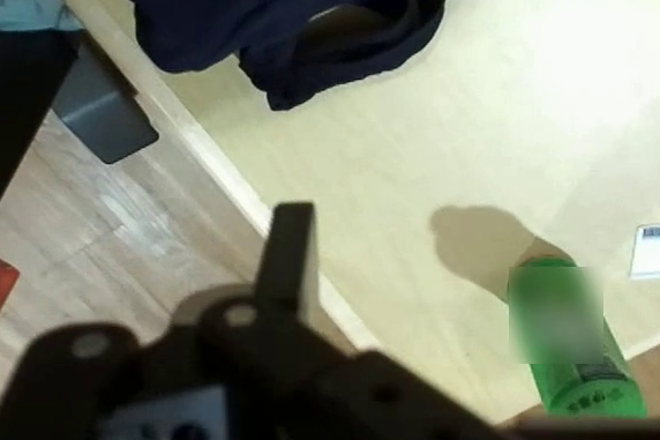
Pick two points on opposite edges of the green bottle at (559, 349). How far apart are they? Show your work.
Actual size ≈ 6.4 cm
Endpoints: (529, 364), (608, 328)
Size in the image = sqrt((608 - 529)^2 + (364 - 328)^2) = 87 px
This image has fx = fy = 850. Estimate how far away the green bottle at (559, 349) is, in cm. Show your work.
Depth = focal length * actual size / size in the image = 850 * 6.4 / 87 = 62.5 cm
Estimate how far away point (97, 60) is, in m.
0.970
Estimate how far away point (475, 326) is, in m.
0.740
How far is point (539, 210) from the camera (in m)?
0.686
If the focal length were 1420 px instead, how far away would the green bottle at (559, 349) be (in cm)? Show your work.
Depth = focal length * actual size / size in the image = 1420 * 6.4 / 87 = 104.5 cm
